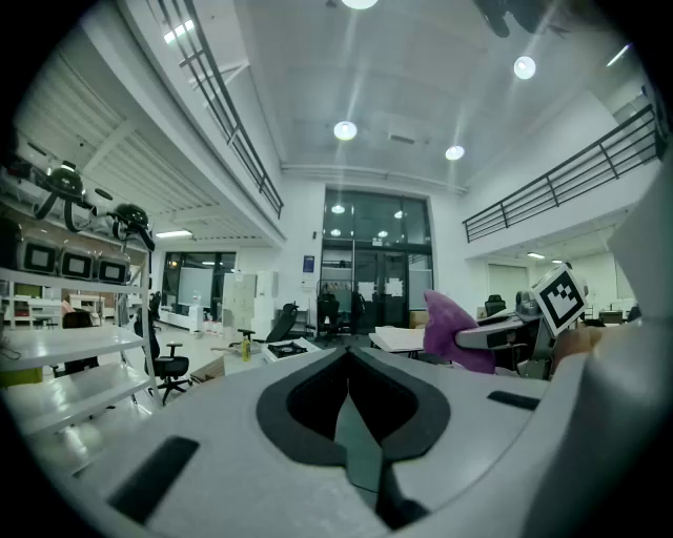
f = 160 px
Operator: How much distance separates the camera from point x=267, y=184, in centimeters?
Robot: It's 323.6 cm away.
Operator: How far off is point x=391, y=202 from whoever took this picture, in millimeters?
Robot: 5005 mm, roughly.
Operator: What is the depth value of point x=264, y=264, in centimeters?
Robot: Close to 400.9 cm.
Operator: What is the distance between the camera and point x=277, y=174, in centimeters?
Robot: It's 385.6 cm away.
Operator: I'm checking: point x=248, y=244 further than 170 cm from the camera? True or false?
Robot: True.
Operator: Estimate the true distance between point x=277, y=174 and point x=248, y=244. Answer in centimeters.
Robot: roughly 209.3 cm
